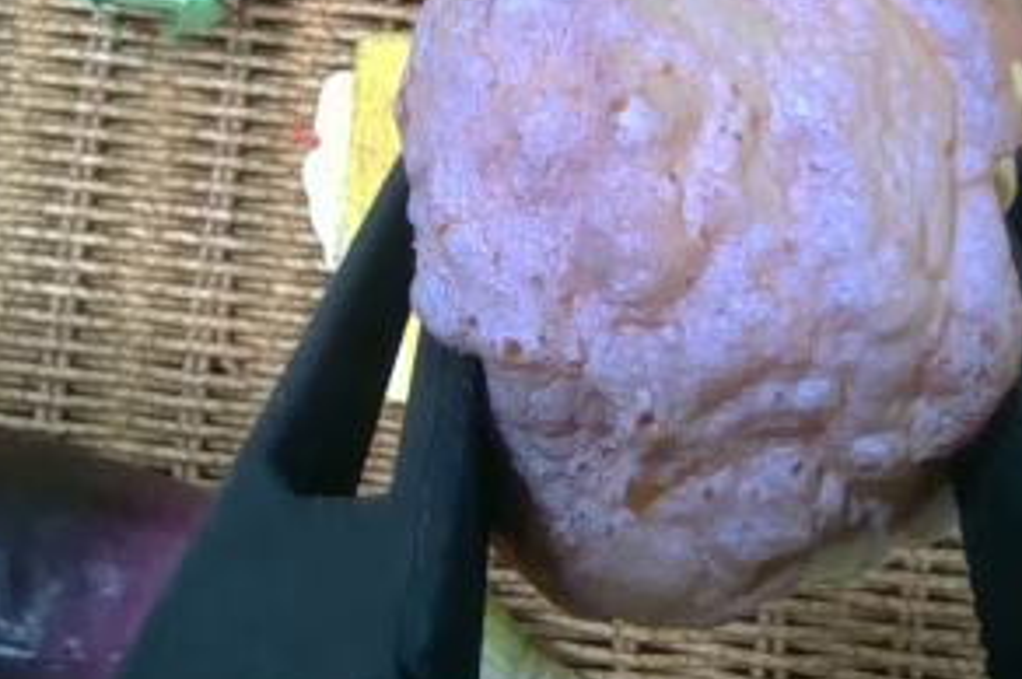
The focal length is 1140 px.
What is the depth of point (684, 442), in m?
0.081
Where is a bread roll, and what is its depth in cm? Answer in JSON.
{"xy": [715, 218], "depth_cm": 7.5}
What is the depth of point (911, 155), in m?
0.080
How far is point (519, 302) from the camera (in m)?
0.079
